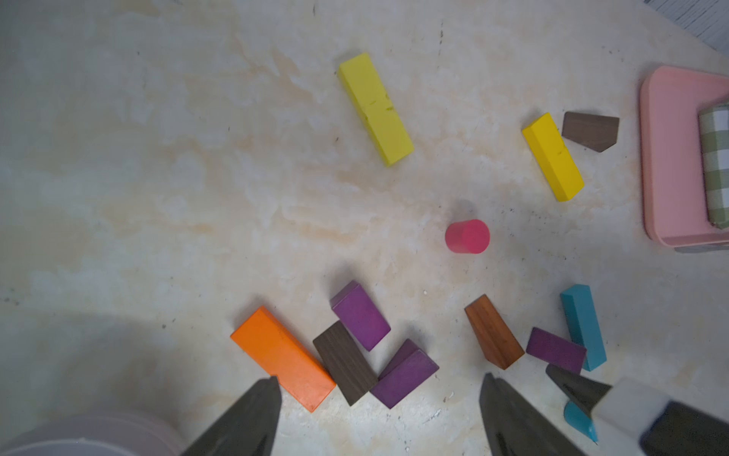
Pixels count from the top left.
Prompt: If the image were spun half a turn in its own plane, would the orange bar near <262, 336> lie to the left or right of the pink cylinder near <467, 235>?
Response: right

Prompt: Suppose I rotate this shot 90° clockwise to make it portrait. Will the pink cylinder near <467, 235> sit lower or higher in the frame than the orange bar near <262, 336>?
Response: lower

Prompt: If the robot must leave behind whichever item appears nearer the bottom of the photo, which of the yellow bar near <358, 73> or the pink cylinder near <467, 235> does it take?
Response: the yellow bar

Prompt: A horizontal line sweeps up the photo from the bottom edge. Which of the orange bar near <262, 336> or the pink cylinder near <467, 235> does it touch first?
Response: the orange bar

